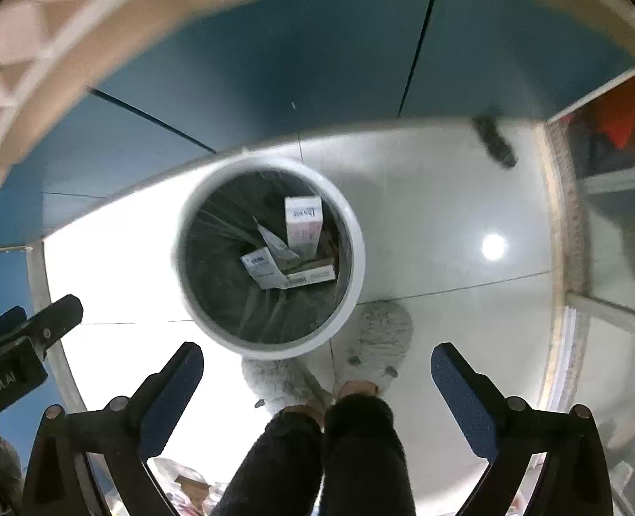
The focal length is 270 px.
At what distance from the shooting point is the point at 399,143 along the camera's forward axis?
1.461ft

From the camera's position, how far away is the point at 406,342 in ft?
1.544

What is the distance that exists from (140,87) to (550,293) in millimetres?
741

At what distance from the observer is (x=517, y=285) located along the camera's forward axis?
1.424 feet

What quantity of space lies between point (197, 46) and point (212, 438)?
2.375ft

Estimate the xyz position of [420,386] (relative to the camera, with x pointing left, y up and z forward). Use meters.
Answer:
(-0.200, -0.250, 0.471)

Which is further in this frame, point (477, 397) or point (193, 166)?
point (193, 166)

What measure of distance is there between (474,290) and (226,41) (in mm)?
519

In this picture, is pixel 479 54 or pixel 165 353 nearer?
pixel 479 54

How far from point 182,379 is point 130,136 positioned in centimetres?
33.7

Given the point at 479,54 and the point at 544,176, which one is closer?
the point at 479,54

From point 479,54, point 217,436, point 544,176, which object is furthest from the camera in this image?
point 217,436

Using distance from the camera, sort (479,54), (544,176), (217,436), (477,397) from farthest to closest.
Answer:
(217,436)
(544,176)
(479,54)
(477,397)

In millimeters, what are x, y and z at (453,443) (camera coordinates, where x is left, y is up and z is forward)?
(-311, -424, 468)

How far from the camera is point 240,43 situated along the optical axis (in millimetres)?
173

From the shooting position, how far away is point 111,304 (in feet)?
1.780

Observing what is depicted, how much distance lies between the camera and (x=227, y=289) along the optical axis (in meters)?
0.386

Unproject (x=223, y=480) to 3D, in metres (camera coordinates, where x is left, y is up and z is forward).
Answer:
(0.264, -0.614, 0.545)

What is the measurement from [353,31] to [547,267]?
54.8 centimetres

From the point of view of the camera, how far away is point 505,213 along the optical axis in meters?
0.427

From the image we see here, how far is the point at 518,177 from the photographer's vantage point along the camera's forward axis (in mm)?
415

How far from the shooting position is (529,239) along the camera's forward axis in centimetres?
42.3

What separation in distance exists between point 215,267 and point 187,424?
1.509ft
